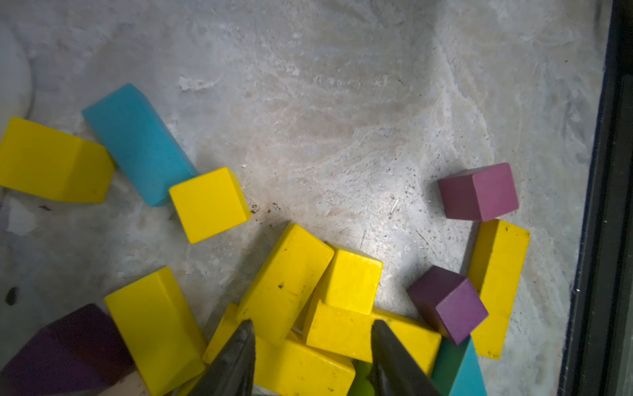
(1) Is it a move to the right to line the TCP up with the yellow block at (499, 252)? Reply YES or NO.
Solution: YES
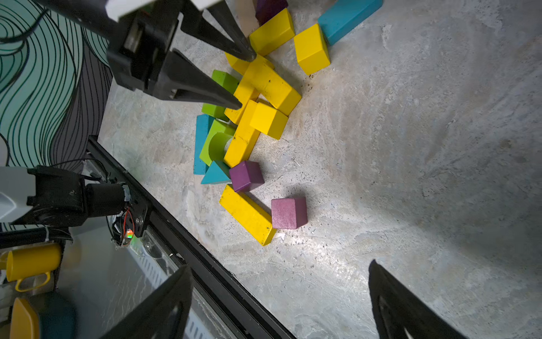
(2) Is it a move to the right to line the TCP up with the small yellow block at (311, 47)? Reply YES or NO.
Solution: YES
